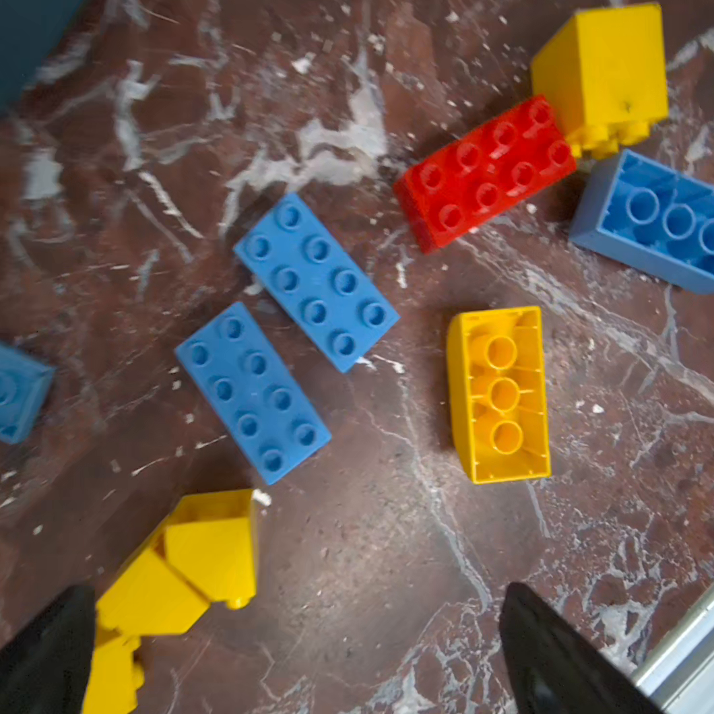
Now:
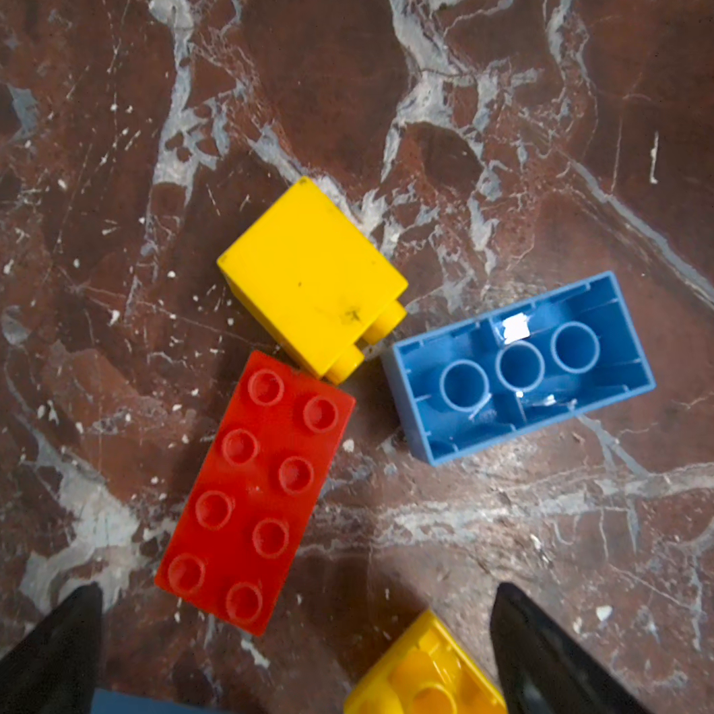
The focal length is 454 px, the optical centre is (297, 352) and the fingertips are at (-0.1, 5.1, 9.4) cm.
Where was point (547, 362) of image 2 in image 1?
[694, 231]
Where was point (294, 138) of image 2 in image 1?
out of view
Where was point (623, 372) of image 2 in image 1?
out of view
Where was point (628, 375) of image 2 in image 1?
out of view
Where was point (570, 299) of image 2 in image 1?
out of view
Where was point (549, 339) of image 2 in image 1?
[705, 220]
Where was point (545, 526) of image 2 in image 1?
[602, 341]
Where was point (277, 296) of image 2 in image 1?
[594, 60]
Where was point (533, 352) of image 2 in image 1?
[691, 219]
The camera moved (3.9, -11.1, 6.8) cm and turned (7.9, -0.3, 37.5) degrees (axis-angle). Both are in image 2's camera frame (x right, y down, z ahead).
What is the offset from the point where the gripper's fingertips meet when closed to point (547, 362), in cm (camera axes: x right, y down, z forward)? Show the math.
Match in image 1: (694, 231)
Lens distortion: small
Corrected for the turn = (694, 231) rotated by (-7.9, 0.3, -37.5) degrees = (546, 89)
Shift in y = 89 - 362 = -273 px
Pixels from centre = 89 - 352 = -263 px
Depth = (focal length * move down - pixels from centre * move ahead) / shift = (454 * (-11.1) - (-263) * 6.8) / (-273) = (-5039.4 - (-1788.4)) / (-273) = -3251 / (-273) = 11.9 cm
Right of the camera = (x - centre x) * depth / focal length = (547 - 297) * 11.9 / 454 = 6.6 cm
Down from the camera = (y - centre y) * depth / focal length = (362 - 352) * 11.9 / 454 = 0.3 cm
Offset = (right, down, depth) - fingertips = (6.6, 0.3, 11.9) - (-0.1, 5.1, 9.4) = (6.7, -4.8, 2.5) cm
Would the fingertips close on that exact spot? no
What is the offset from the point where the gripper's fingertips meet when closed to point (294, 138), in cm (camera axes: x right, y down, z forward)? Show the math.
Match in image 1: out of view, so can't triangulate
Depth ~ 15.2 cm
Right of the camera ~ -0.1 cm
Down from the camera ~ -6.7 cm
Offset = (right, down, depth) - fingertips = (-0.1, -6.7, 15.2) - (-0.1, 5.1, 9.4) = (0.0, -11.8, 5.8) cm
Would the fingertips close on that exact spot? no
